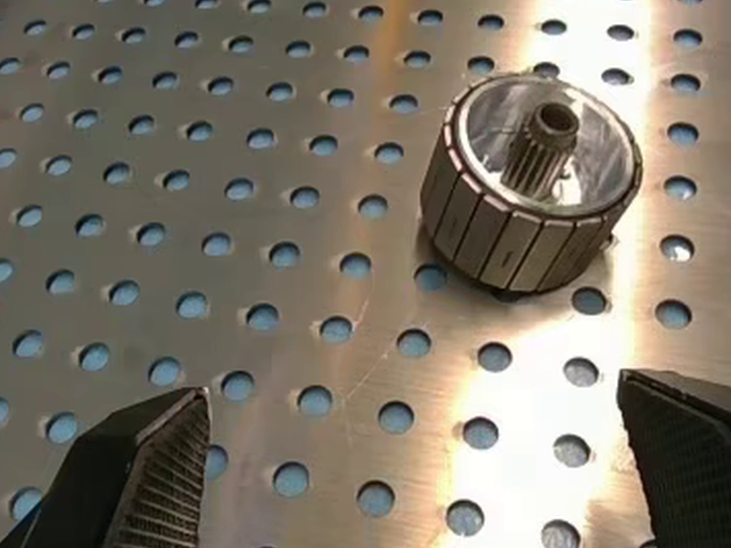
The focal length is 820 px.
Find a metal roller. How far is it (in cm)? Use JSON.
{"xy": [532, 180], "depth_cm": 14.3}
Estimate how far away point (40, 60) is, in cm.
21.1
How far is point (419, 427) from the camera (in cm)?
14.4
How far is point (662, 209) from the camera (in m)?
0.163
